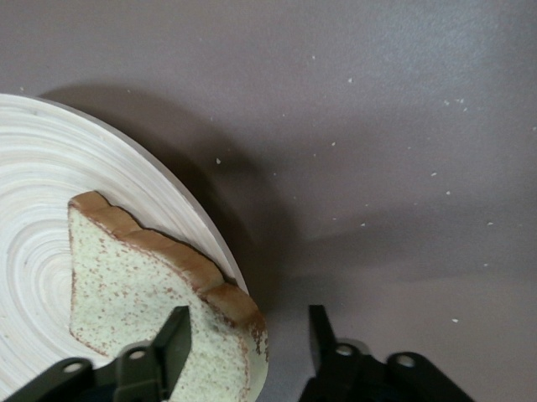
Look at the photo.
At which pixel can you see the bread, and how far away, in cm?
(127, 268), 18.0 cm
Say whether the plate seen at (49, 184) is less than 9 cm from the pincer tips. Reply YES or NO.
NO
